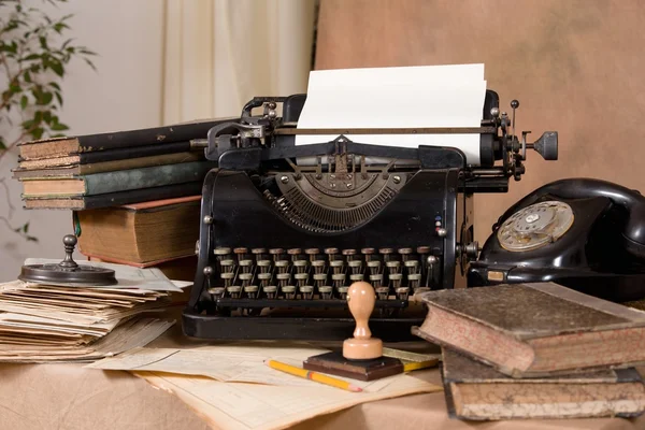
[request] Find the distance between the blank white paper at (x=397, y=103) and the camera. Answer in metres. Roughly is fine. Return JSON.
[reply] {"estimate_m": 1.7}
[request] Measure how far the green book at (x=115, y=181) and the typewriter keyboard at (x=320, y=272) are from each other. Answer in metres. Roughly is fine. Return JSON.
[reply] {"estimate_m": 0.3}
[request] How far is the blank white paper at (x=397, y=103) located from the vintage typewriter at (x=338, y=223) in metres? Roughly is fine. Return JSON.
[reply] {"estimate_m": 0.2}
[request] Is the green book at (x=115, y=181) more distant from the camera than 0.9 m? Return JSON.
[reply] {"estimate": true}
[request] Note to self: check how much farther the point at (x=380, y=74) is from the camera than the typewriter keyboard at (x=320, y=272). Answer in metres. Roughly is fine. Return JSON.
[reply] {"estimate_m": 0.2}
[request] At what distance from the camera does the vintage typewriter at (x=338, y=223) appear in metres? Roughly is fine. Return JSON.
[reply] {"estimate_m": 1.6}
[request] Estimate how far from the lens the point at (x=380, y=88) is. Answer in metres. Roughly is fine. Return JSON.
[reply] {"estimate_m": 1.8}
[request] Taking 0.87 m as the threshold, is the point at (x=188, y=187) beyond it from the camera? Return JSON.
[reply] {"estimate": true}
